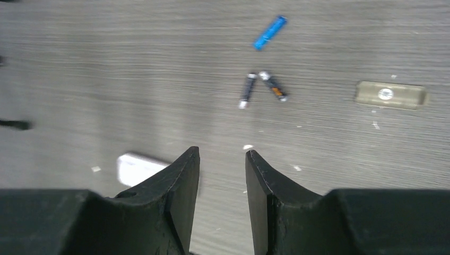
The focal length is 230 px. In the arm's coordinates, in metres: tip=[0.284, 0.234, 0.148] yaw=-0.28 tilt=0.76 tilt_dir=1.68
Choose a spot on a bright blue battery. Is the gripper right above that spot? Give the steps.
Bright blue battery: at (280, 21)
Where the gripper would land: (263, 121)
Gap right in the picture ≈ 0.017 m
Gap up in the picture ≈ 0.111 m
Picture right, in the arm's axes = (cos(yaw), sin(yaw)) = (cos(-0.28), sin(-0.28)) = (0.961, -0.276)
Picture up, in the arm's axes = (-sin(yaw), cos(yaw)) = (0.276, 0.961)
Move = gap right × picture right + gap up × picture up = 0.017 × (0.961, -0.276) + 0.111 × (0.276, 0.961) = (0.047, 0.102) m
Target = tip + move = (0.284, 0.234) + (0.047, 0.102) = (0.331, 0.336) m
Distance to move = √(0.047² + 0.102²) = 0.112 m
Lined up (within 0.02 m)? 0.112 ≥ 0.02, so no
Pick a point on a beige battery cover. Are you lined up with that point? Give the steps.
Beige battery cover: at (386, 95)
Where the gripper would land: (263, 121)
Gap right in the picture ≈ 0.124 m
Gap up in the picture ≈ 0.035 m
Picture right, in the arm's axes = (cos(yaw), sin(yaw)) = (cos(-0.28), sin(-0.28)) = (0.961, -0.276)
Picture up, in the arm's axes = (-sin(yaw), cos(yaw)) = (0.276, 0.961)
Move = gap right × picture right + gap up × picture up = 0.124 × (0.961, -0.276) + 0.035 × (0.276, 0.961) = (0.129, -0.001) m
Target = tip + move = (0.284, 0.234) + (0.129, -0.001) = (0.413, 0.233) m
Distance to move = √(0.129² + (-0.001)²) = 0.129 m
Lined up (within 0.02 m)? 0.129 ≥ 0.02, so no
